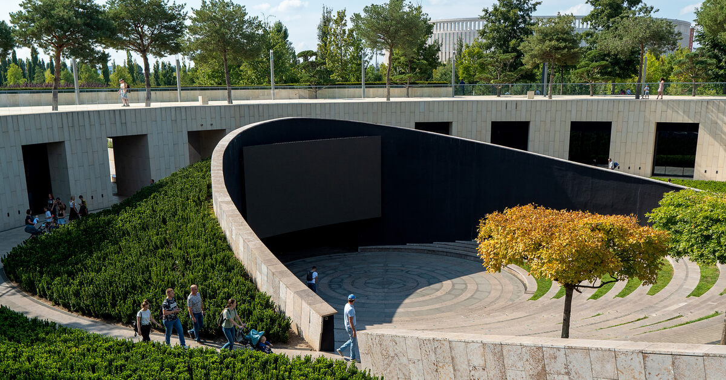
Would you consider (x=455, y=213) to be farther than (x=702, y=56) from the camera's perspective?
No

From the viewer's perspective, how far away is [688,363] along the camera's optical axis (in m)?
6.96

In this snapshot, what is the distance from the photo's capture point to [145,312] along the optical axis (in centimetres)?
967

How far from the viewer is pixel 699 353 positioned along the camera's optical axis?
693cm

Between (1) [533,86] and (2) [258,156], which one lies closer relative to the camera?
(2) [258,156]

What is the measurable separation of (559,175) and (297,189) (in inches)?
473

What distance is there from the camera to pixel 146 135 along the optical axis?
1052 inches

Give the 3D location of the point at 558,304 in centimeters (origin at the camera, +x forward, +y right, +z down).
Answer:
(1819, 673, 392)

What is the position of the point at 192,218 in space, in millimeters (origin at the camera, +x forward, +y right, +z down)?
(15664, -5059, 833)

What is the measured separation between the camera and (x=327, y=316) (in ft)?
30.9

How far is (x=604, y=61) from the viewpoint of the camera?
1678 inches

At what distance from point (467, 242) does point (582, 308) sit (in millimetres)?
10732

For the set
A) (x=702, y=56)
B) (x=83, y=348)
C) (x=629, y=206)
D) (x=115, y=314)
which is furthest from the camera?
(x=702, y=56)

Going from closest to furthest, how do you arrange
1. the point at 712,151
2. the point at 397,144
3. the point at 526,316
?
the point at 526,316 < the point at 397,144 < the point at 712,151

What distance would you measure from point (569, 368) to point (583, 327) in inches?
320

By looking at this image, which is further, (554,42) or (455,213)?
(554,42)

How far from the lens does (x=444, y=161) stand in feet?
88.4

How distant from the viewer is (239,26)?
1316 inches

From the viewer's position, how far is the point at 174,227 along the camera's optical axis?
49.1 feet

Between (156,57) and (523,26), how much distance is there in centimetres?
3348

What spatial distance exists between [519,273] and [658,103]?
702 inches

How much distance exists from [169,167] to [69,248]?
537 inches

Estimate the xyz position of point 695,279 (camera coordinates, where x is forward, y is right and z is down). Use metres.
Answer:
(17.88, 11.23, 3.03)
